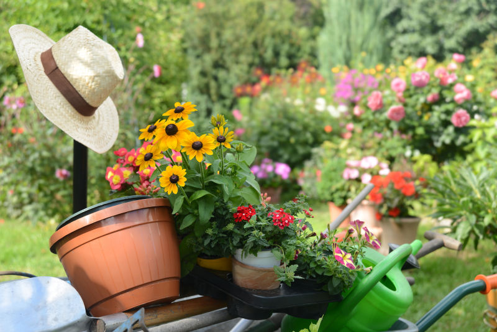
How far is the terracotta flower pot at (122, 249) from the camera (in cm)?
113.7
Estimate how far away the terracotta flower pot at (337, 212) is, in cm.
423.0
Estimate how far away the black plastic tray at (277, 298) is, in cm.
115.7
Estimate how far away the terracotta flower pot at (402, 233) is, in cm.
357.2
